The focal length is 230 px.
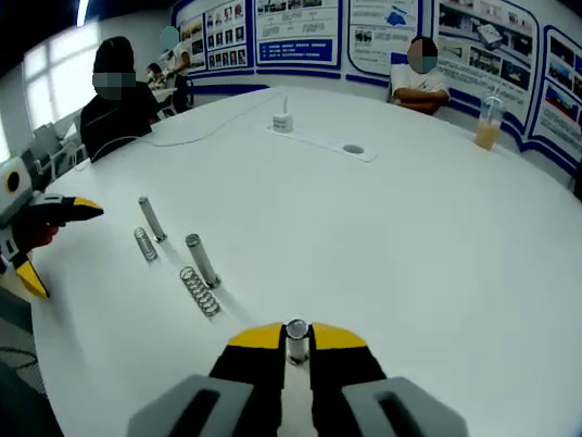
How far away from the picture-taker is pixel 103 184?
35.9cm

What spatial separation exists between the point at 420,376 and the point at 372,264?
0.12 m

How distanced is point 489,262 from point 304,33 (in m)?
2.53

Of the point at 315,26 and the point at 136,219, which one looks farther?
the point at 315,26

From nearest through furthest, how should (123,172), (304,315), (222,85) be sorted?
(304,315)
(123,172)
(222,85)

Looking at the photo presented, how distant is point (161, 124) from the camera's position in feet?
2.12

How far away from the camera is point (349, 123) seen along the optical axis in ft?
1.77

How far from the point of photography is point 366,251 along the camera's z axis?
22.0cm

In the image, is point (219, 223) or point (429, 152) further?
point (429, 152)

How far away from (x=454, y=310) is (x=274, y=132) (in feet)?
1.54

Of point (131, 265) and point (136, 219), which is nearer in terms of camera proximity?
point (131, 265)

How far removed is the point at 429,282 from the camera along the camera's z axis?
0.18 m

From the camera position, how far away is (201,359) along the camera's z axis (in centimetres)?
14.0

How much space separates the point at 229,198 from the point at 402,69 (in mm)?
1636

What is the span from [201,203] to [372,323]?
0.25 metres

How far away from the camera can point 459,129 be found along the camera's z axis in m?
0.61

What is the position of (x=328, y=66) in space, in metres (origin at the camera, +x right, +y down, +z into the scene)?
(0.363, -1.515, 1.902)

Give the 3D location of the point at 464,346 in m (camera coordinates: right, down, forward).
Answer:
(0.146, 0.110, 0.129)

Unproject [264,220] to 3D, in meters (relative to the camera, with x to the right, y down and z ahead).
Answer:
(-0.030, 0.002, 0.260)

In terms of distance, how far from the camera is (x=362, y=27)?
143.5 cm

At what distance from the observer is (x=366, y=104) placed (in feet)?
2.42

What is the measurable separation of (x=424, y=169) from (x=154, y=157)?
548mm

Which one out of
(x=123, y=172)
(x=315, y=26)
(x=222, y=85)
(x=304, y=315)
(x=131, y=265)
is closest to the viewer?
(x=304, y=315)
